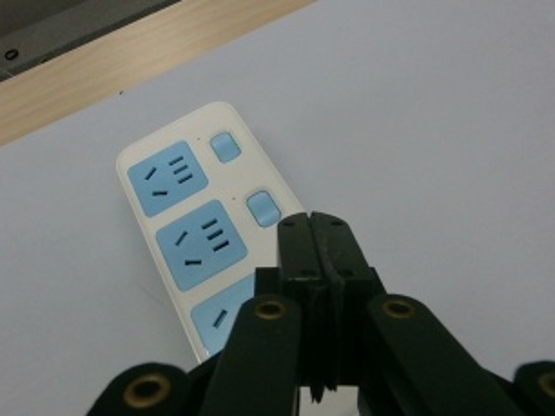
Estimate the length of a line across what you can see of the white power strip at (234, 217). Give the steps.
Real size ≈ 6.9 cm
Edges: (154, 258), (289, 190)
Size in the image = √((289 - 154)² + (258 - 190)²) = 151 px
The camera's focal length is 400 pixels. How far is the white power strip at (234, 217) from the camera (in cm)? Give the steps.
Depth = focal length · real size / size in the image = 400 · 6.9 / 151 = 18.3 cm
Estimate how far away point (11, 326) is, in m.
0.205
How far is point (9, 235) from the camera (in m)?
0.231
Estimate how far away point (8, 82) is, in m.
0.327
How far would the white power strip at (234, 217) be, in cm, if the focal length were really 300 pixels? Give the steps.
Depth = focal length · real size / size in the image = 300 · 6.9 / 151 = 13.7 cm
